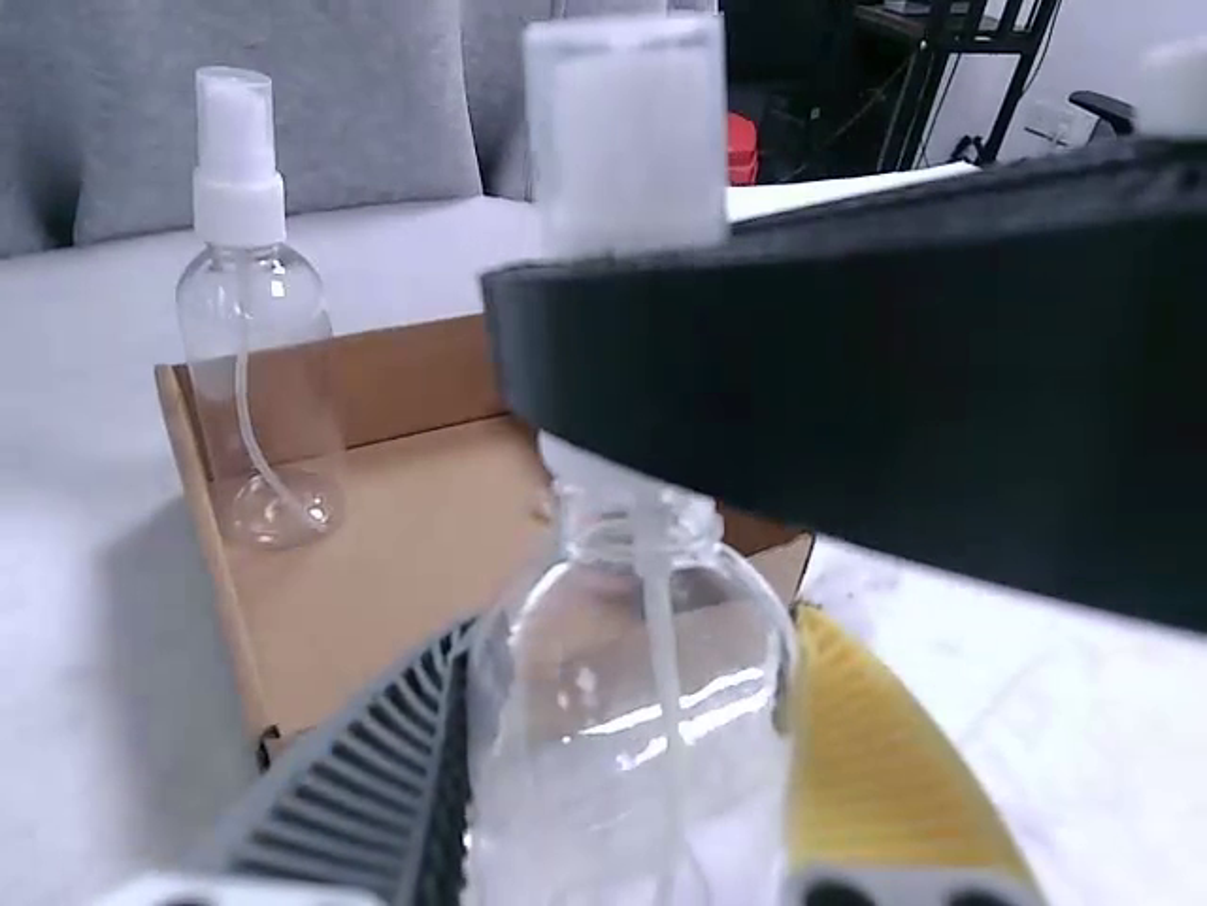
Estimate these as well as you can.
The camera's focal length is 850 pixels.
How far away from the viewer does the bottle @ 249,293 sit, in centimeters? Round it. 23 centimeters
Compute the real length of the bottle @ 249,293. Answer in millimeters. 145 millimeters
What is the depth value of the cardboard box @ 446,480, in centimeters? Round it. 32 centimeters
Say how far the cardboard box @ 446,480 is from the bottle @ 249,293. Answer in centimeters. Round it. 11 centimeters
